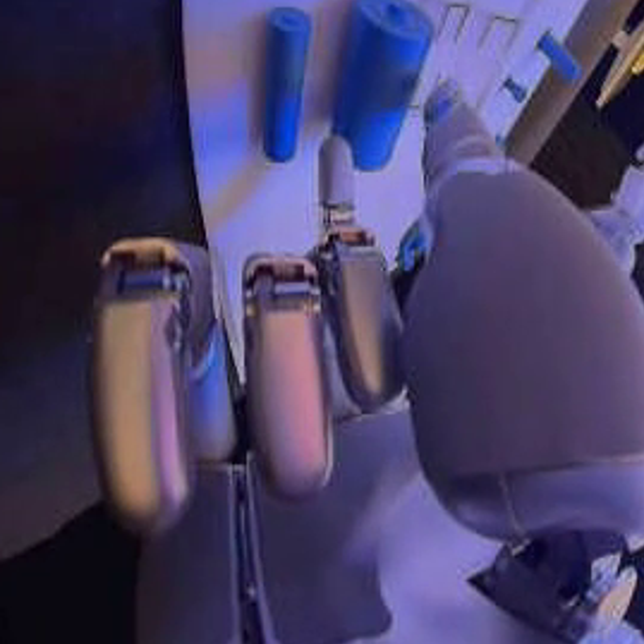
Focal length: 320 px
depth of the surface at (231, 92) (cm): 10.6
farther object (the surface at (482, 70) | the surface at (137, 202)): surface at (482, 70)
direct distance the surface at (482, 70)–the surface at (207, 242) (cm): 18.1
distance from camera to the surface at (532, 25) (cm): 16.8
